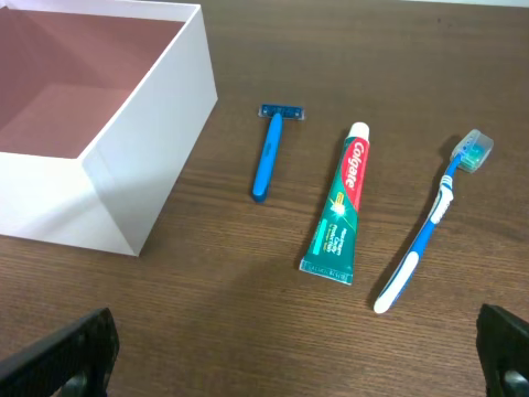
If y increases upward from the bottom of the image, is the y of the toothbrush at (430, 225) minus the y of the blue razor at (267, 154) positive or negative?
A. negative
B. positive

A

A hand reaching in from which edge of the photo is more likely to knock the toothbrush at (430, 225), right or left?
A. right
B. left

A

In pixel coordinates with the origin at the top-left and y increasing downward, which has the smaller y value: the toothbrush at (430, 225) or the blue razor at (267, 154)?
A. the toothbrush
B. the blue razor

B

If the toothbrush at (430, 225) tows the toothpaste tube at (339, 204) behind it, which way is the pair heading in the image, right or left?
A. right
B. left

A

